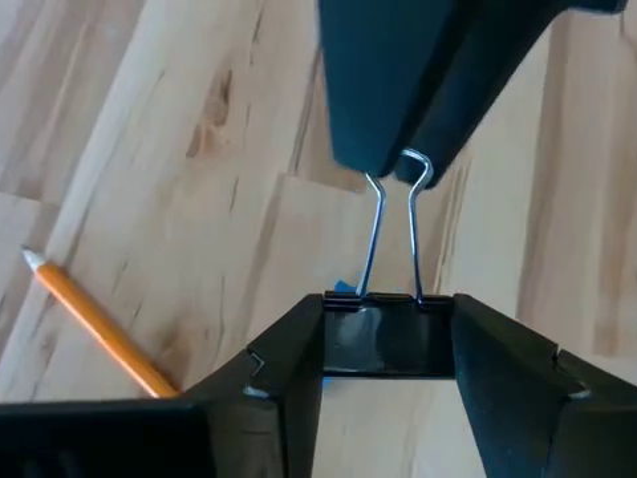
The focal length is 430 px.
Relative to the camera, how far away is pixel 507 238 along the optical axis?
21.8cm

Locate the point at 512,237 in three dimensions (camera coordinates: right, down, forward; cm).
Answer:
(10.3, -0.1, 21.8)

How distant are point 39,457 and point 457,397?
0.639ft

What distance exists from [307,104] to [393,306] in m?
0.155

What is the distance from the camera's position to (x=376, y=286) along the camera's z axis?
20.9 centimetres

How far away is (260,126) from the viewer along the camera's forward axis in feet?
0.726

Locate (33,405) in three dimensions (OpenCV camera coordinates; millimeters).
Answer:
(-23, 13, 36)

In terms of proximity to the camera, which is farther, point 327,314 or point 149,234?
point 149,234

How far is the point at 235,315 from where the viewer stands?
20.1 centimetres

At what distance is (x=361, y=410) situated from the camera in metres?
0.197

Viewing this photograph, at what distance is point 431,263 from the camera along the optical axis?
212 mm

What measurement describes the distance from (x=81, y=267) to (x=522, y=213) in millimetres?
217

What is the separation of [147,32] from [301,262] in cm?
14.2

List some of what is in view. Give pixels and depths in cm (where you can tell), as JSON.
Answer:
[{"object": "black binder clip", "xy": [389, 344], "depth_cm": 9.7}, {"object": "wire handles", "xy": [414, 229]}]

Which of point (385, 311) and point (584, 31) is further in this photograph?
point (584, 31)

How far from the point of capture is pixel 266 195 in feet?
0.702

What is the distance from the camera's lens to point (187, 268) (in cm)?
20.4

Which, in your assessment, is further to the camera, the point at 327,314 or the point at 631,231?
the point at 631,231
